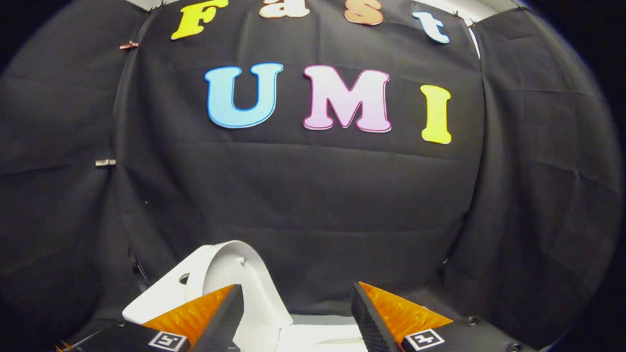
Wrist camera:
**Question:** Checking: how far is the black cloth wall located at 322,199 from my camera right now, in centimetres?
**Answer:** Approximately 92.8 cm

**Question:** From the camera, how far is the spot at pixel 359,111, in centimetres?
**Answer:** Approximately 87.3 cm

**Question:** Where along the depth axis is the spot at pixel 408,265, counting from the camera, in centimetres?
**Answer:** Approximately 104.2 cm

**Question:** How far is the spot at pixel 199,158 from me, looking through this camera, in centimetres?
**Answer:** Approximately 85.3 cm

